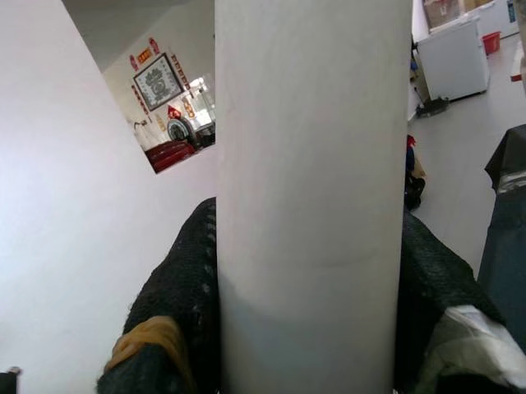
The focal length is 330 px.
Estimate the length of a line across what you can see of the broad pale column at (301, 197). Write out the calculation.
Actual size: about 3.3 cm
Edges: (218, 197), (402, 197)
Size in pixels = 402 - 218 = 184 px
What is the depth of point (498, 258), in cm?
38.1
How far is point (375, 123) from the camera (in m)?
0.055
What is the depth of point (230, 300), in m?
0.060
